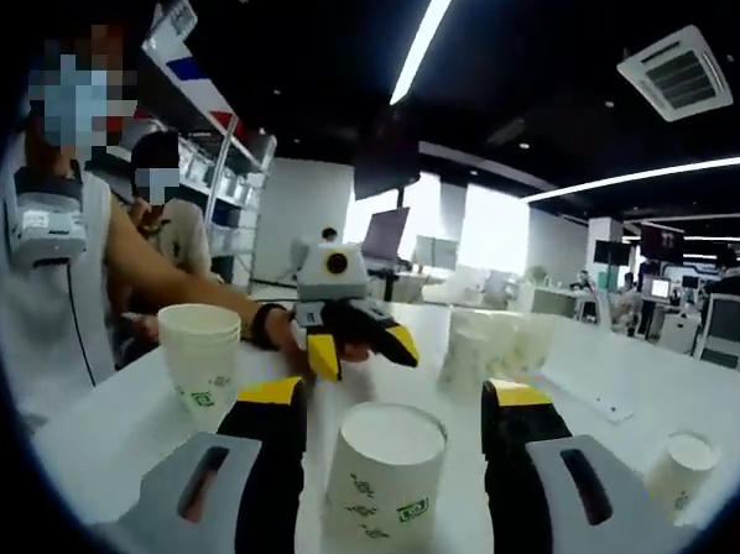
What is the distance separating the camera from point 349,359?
303mm

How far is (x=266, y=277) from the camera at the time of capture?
14.357ft

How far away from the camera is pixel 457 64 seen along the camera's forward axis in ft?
6.217

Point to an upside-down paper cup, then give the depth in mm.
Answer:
(385, 486), 88 mm

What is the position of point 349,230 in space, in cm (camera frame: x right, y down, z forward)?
(-35.3, -79.3, 445.7)

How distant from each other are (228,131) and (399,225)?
2024 millimetres

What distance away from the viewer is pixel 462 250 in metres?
4.559

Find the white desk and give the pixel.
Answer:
(129, 409)

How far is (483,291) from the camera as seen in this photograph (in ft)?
11.275

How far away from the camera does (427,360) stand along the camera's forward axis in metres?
0.407

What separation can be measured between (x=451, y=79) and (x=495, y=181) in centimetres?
284.1

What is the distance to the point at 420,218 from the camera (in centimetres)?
449.4

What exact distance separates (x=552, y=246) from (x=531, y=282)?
1844 mm

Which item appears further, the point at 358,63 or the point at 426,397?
the point at 358,63

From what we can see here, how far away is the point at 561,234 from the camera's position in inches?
181.52

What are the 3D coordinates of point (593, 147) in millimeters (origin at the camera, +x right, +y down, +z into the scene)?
(3107, -1794, 2338)

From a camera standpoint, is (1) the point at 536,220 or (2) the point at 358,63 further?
(1) the point at 536,220

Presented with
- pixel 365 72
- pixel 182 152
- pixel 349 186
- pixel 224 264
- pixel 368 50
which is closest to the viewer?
pixel 182 152

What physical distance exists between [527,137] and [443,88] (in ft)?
4.997
